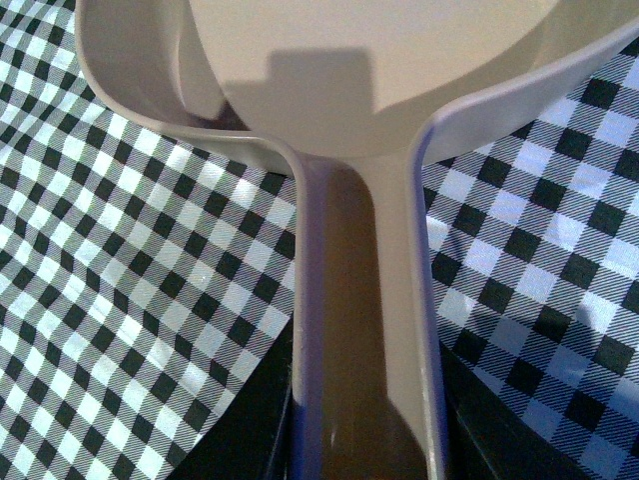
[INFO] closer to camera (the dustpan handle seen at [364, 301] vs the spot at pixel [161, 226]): The dustpan handle seen at [364, 301].
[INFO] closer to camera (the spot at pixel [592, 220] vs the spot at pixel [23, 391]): The spot at pixel [592, 220].
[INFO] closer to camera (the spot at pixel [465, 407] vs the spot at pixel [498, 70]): The spot at pixel [465, 407].
